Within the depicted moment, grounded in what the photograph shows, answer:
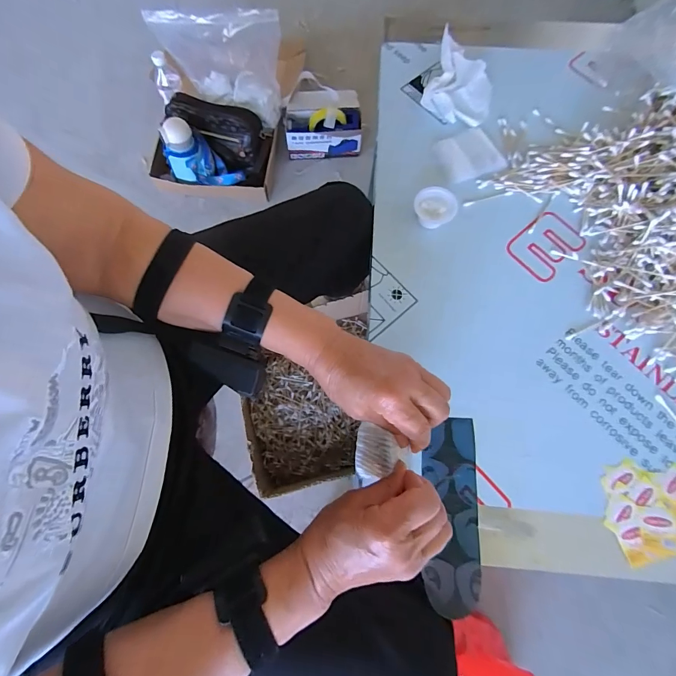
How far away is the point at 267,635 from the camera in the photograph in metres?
0.259

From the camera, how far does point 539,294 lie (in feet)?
1.543

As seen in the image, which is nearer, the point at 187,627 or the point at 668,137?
the point at 187,627

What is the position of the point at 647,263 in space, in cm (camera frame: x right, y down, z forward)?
(37.5, -9.2, 45.4)

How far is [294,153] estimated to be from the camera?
3.385 feet

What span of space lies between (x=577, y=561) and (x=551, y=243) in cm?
36.9

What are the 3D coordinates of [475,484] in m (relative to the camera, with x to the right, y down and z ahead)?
(0.150, 0.160, 0.413)

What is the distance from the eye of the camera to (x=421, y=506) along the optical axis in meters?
0.273

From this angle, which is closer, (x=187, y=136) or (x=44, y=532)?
(x=44, y=532)

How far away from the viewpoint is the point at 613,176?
48.1cm

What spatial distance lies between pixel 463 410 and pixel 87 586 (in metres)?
0.382

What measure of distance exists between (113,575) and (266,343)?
0.207 meters

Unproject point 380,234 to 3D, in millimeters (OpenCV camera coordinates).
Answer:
(61, -154, 529)

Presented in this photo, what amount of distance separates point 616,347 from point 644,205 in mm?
178

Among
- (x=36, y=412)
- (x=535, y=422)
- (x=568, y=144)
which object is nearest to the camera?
(x=36, y=412)

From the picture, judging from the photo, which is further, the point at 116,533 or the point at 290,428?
the point at 290,428

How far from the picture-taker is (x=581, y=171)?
0.494 meters

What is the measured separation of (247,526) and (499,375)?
0.329 m

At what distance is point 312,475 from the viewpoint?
2.600 ft

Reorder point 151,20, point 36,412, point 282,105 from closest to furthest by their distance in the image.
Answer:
point 36,412 < point 151,20 < point 282,105

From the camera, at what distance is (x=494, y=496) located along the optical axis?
0.410 metres

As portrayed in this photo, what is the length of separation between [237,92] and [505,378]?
938 millimetres

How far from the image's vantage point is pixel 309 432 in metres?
0.783
